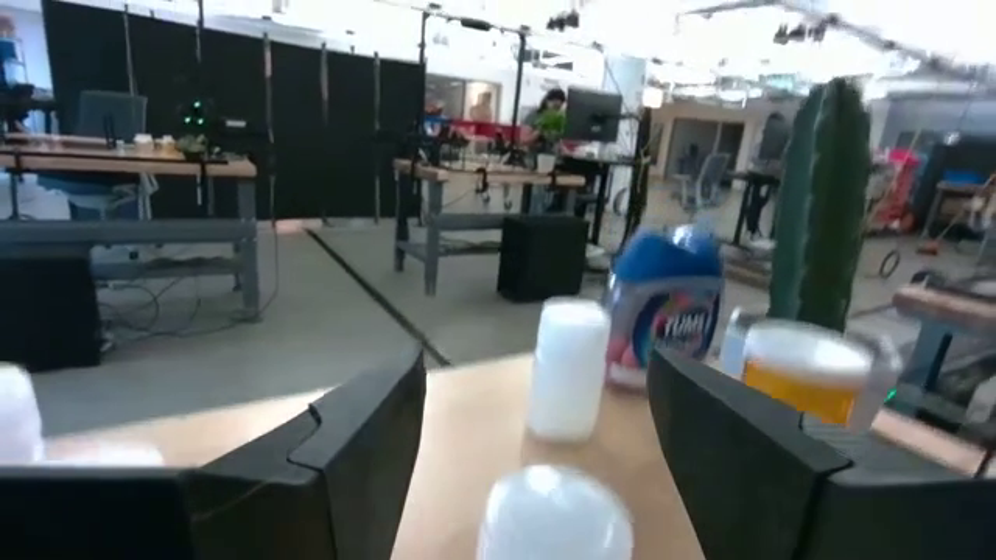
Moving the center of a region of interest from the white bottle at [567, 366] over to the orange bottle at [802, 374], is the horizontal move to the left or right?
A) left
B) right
B
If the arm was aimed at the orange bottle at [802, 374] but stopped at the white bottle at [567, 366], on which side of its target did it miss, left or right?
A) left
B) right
A
